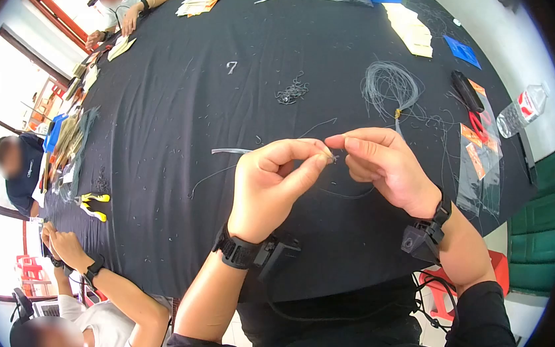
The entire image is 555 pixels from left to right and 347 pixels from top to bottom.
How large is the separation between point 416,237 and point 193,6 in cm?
87.1

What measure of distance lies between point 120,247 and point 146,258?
0.085m

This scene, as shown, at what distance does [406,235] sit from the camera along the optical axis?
19.0cm

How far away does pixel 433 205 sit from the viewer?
7.22 inches

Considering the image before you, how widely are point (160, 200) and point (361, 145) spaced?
33.7cm

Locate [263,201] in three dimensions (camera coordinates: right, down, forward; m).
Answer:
(-0.013, 0.026, 0.190)

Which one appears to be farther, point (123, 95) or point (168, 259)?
point (123, 95)

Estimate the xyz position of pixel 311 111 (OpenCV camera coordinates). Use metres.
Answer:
(0.057, -0.104, 0.328)

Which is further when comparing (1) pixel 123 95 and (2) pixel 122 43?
(2) pixel 122 43

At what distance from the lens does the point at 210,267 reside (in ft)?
0.690

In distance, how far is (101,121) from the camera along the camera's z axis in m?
0.424

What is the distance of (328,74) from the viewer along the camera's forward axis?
0.345 meters

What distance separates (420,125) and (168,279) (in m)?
0.529

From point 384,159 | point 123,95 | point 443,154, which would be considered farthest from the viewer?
point 123,95

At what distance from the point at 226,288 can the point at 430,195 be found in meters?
0.266

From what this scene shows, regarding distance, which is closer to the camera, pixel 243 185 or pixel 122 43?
pixel 243 185

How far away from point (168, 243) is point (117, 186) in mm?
199

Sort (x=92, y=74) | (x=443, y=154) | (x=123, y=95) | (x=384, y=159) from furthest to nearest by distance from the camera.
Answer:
(x=92, y=74), (x=123, y=95), (x=443, y=154), (x=384, y=159)

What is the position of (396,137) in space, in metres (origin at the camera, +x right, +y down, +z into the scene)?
(0.138, -0.042, 0.203)

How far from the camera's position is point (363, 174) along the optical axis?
0.750ft

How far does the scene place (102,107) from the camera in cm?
44.4

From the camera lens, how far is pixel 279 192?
190mm

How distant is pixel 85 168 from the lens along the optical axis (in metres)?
0.394
